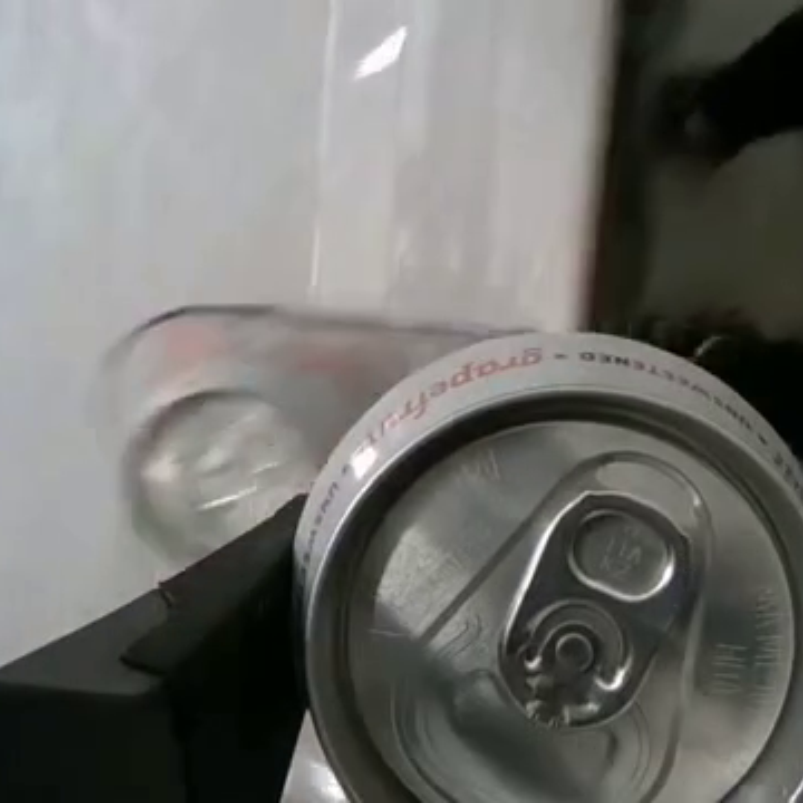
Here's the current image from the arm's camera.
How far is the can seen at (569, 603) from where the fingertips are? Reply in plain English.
The fingertips are 1.1 in from the can seen at (569, 603).
